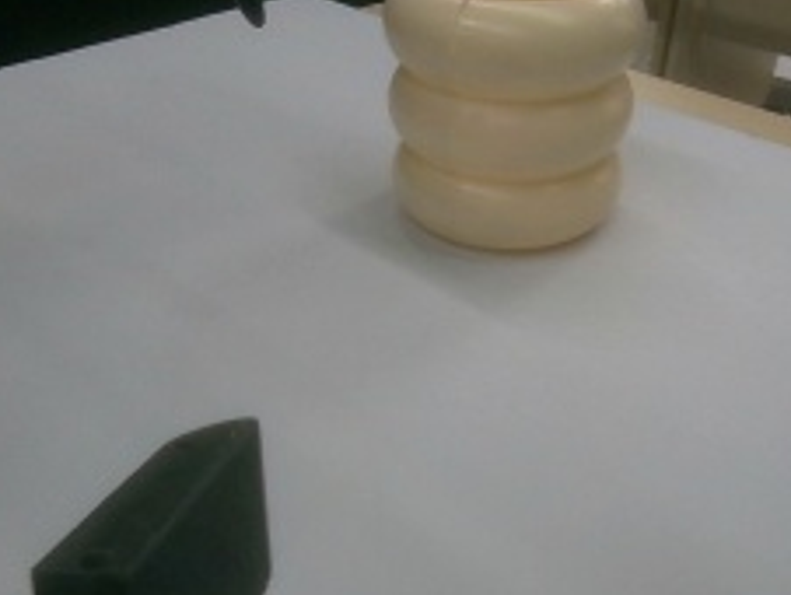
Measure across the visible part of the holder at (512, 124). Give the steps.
Real span ≈ 9.5 cm
Edges: (393, 120), (628, 120)
Apparent span = 628 − 393 = 235 px
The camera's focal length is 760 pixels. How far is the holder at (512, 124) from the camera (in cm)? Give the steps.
Depth = focal length × real span / apparent span = 760 × 9.5 / 235 = 30.7 cm
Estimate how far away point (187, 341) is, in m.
0.28
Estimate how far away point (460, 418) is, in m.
0.25
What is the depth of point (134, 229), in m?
0.34
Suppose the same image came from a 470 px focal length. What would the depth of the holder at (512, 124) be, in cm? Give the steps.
Depth = focal length × real span / apparent span = 470 × 9.5 / 235 = 19.0 cm
